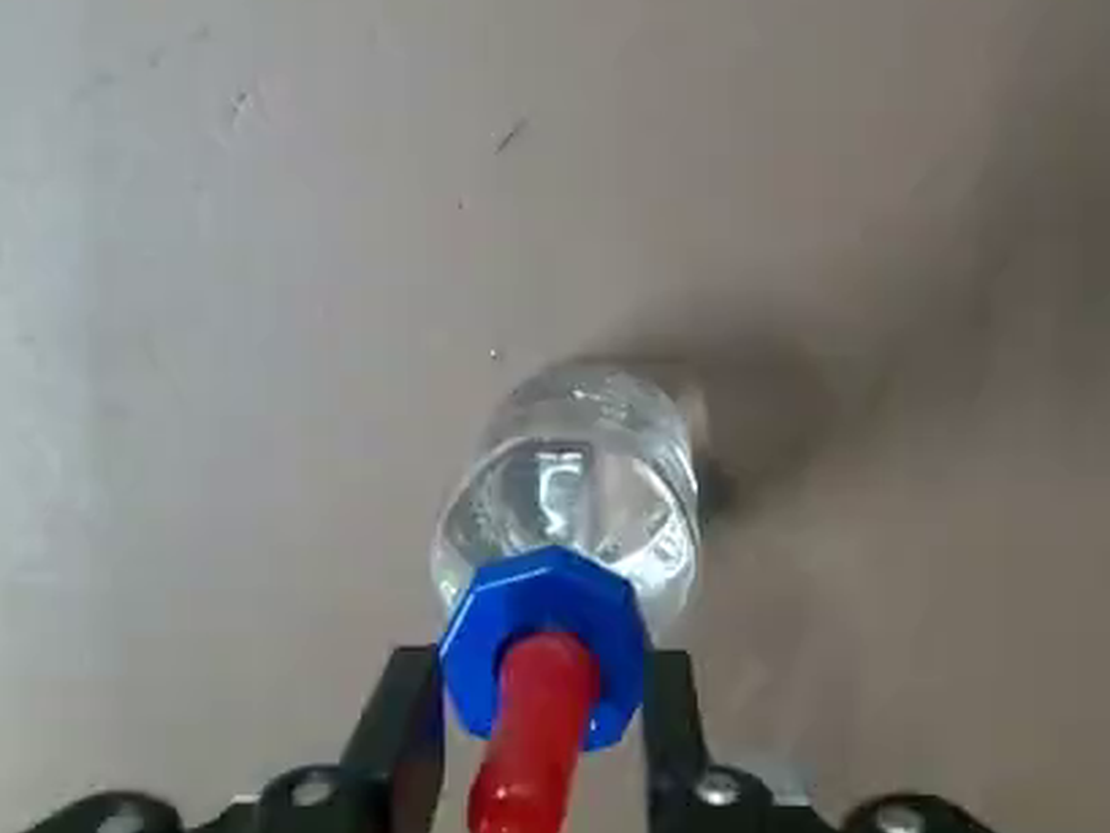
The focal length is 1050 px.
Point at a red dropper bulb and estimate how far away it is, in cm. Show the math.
Location: (549, 679)
Edges: (493, 735), (577, 758)
Size in pixels = sqrt((577 - 493)^2 + (758 - 735)^2) = 87 px
Physical size ≈ 1.2 cm
Depth = focal length * physical size / size in pixels = 1050 * 1.2 / 87 = 14.5 cm
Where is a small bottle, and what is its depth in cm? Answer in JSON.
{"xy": [584, 470], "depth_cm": 21.5}
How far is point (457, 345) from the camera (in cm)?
27.2
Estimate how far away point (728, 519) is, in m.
0.28
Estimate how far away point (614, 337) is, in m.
0.27
